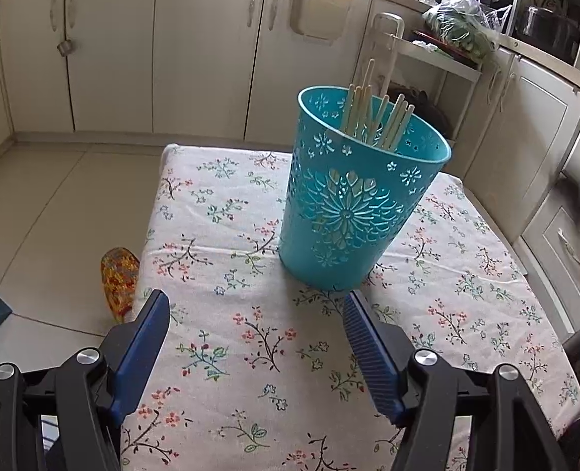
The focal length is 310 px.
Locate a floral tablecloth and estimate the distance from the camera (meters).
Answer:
(235, 392), 0.208 meters

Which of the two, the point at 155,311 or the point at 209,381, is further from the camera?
the point at 209,381

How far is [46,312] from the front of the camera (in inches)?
22.79

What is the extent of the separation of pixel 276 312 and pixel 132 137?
1153 mm

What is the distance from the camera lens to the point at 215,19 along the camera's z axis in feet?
2.748

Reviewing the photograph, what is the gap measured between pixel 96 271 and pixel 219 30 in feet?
2.850

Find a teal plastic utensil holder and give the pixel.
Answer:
(362,195)

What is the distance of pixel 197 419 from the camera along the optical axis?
0.183 meters

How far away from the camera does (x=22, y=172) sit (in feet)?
2.920

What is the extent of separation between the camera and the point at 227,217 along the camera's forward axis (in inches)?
13.41

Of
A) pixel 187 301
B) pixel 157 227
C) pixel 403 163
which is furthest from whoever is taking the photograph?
pixel 157 227

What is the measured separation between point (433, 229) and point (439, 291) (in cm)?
11.5

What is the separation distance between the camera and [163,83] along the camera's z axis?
0.979 m

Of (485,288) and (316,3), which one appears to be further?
(316,3)

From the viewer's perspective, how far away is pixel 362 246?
25.0 cm

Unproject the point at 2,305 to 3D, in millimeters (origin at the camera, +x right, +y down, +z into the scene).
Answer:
(-730, 202, 528)

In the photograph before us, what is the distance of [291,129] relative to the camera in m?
1.183

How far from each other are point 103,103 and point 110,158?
0.754 ft

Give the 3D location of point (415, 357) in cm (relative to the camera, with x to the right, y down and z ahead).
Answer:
(3.6, 3.5, 7.9)
